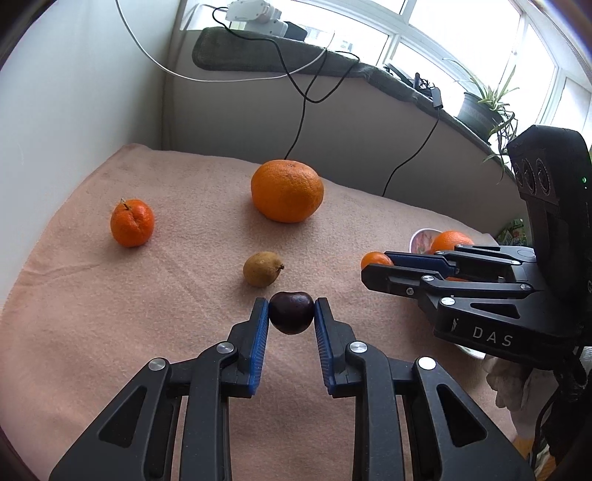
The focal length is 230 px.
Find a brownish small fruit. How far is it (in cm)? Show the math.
Position in the image: (262, 269)
Edges: (248, 284), (275, 253)
Apparent span = sqrt((275 - 248)**2 + (284 - 253)**2) = 41 px
Physical span ~ 3.1 cm
Distance from the camera = focal length * physical span / apparent span = 230 * 3.1 / 41 = 17.4 cm
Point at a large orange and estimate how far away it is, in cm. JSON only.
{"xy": [287, 191], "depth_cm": 19.9}
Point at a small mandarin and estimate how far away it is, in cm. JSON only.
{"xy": [131, 223], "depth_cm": 14.6}
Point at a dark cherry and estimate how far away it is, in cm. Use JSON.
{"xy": [291, 313], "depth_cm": 11.2}
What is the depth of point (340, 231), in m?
0.25
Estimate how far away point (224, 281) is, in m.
0.17
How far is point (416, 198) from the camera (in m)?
0.51
